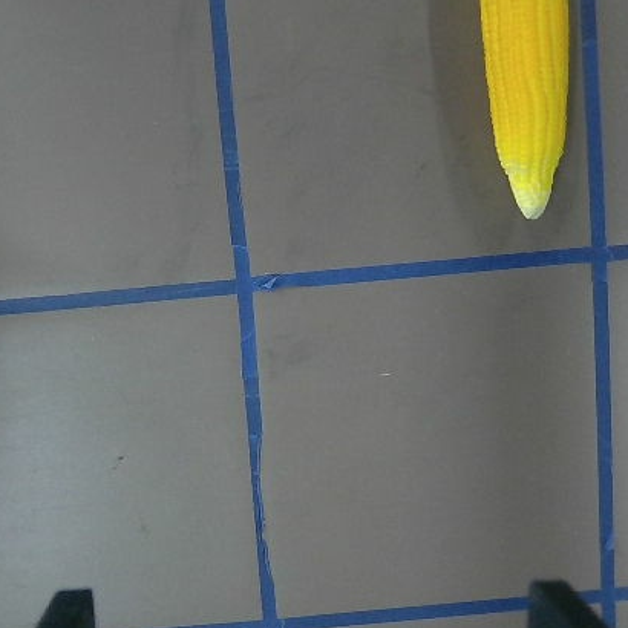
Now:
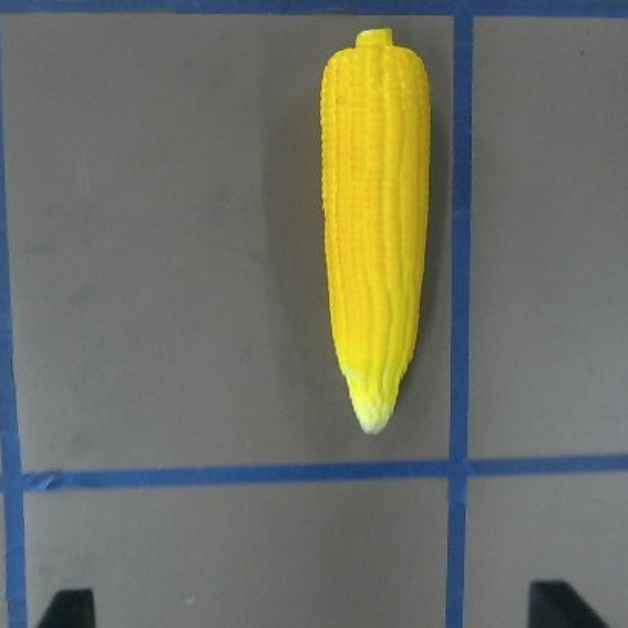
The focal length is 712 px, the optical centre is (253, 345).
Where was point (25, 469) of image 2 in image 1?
[253, 274]
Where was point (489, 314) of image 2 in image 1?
[618, 124]
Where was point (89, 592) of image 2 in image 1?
[307, 370]
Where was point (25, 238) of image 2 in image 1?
[247, 89]
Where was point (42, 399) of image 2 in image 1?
[264, 216]
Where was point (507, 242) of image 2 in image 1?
out of view
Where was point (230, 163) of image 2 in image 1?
[403, 16]
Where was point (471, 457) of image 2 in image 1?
[609, 243]
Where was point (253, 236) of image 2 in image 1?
[424, 73]
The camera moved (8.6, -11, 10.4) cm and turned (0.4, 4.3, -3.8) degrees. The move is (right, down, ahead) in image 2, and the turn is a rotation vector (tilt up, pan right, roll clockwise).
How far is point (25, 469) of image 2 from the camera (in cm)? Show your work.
Same point in image 1: (253, 274)
Lens distortion: small
Without the rotation = (253, 274) rotated by (-0.4, -4.3, 3.8) degrees = (204, 277)
Parallax in y = 277 − 469 = -192 px
Pixels from centre = 277 − 345 = -68 px
Depth = (focal length × move down − pixels from centre × move ahead) ÷ parallax = (712 × (-11) − (-68) × 10.4) ÷ (-192) = (-7832 − (-707.2)) ÷ (-192) = -7124.8 ÷ (-192) = 37.1 cm
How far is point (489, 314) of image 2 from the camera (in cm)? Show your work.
Same point in image 1: (618, 124)
Lens distortion: small
Without the rotation = (618, 124) rotated by (-0.4, -4.3, 3.8) degrees = (565, 159)
Parallax in y = 159 − 314 = -155 px
Pixels from centre = 159 − 345 = -186 px
Depth = (focal length × move down − pixels from centre × move ahead) ÷ parallax = (712 × (-11) − (-186) × 10.4) ÷ (-155) = (-7832 − (-1934.4)) ÷ (-155) = -5897.6 ÷ (-155) = 38.0 cm
